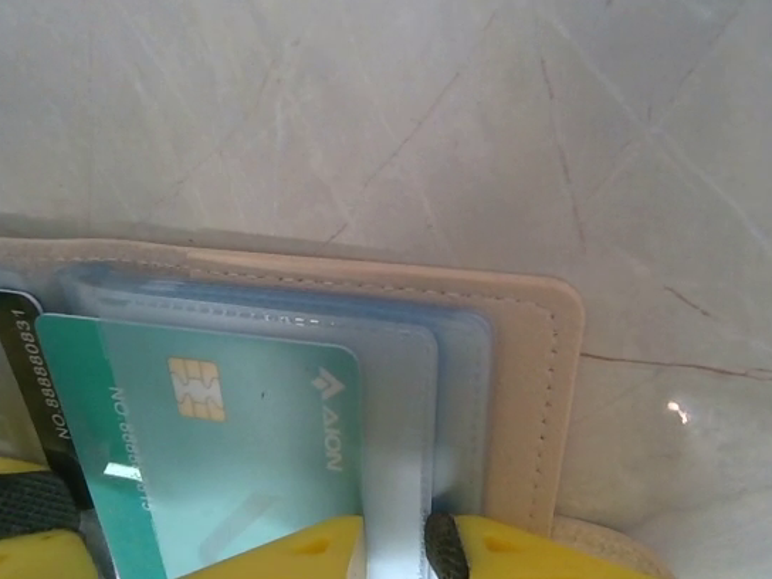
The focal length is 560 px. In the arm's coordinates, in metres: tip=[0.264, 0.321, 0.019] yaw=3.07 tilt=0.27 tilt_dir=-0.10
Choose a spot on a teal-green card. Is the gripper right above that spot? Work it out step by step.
Teal-green card: pixel (236, 446)
Going straight down, the gripper lands at: (406, 544)
Error right in the picture ≈ -0.027 m
Error up in the picture ≈ 0.016 m
Picture right, in the arm's axes = (cos(yaw), sin(yaw)) = (cos(3.07), sin(3.07)) = (-0.997, 0.072)
Picture up, in the arm's axes = (-sin(yaw), cos(yaw)) = (-0.072, -0.997)
Move = error right × picture right + error up × picture up = -0.027 × (-0.997, 0.072) + 0.016 × (-0.072, -0.997) = (0.026, -0.018) m
Target = tip + move = (0.264, 0.321) + (0.026, -0.018) = (0.290, 0.303) m
Length of the move = √(0.026² + (-0.018)²) = 0.032 m
Lined up (within 0.02 m)? 0.032 ≥ 0.02, so no
